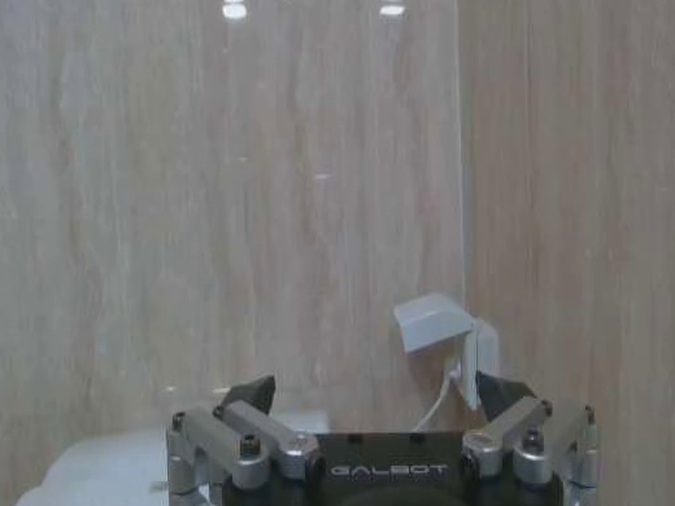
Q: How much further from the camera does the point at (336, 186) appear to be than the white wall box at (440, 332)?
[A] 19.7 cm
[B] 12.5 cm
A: B
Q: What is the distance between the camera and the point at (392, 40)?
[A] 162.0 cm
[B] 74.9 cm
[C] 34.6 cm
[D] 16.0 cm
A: B
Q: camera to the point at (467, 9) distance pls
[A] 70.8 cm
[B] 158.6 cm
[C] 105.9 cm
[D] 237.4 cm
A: A
